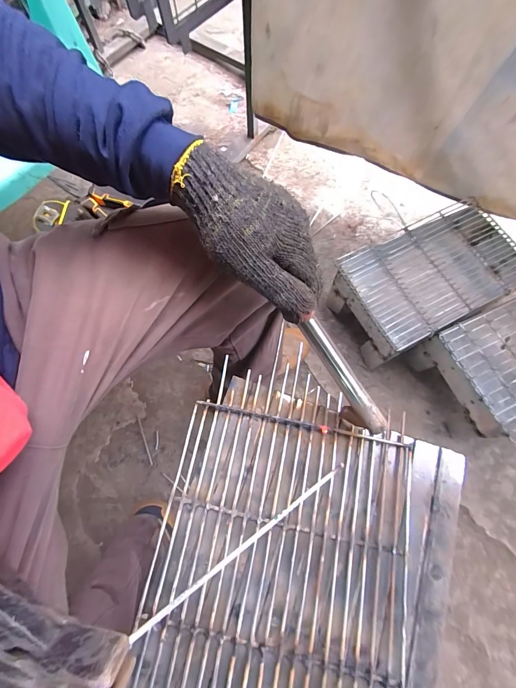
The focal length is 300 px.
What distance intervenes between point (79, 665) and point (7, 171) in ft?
2.212

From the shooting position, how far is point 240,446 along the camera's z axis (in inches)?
12.61

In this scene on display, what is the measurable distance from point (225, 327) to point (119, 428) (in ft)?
1.653

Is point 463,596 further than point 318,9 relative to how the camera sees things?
Yes

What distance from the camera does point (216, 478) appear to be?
312 mm

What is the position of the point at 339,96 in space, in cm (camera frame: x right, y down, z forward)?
(18.3, -55.2, 66.1)

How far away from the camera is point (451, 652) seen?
57.6 centimetres

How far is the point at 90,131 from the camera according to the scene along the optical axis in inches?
8.10

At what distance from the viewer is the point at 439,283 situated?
62.9 centimetres

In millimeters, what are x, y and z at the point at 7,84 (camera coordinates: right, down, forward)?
(-166, -172, 198)

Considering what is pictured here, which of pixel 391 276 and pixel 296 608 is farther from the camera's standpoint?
pixel 391 276

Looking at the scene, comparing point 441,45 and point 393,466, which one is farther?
point 441,45

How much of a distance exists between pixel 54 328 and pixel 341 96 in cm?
75.4

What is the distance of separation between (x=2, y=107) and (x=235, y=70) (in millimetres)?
1208

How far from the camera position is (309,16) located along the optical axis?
0.558 m

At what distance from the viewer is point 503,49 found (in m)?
0.488

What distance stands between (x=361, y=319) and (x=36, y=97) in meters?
0.610

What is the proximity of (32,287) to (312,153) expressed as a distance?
91.7cm

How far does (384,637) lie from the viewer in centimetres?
26.8

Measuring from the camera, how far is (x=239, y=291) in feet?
1.063

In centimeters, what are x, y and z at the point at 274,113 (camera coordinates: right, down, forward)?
(4.2, -57.8, 74.7)

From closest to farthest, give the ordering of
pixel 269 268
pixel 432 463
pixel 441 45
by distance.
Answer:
pixel 269 268 < pixel 432 463 < pixel 441 45

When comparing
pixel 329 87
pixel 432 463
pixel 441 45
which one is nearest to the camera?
pixel 432 463
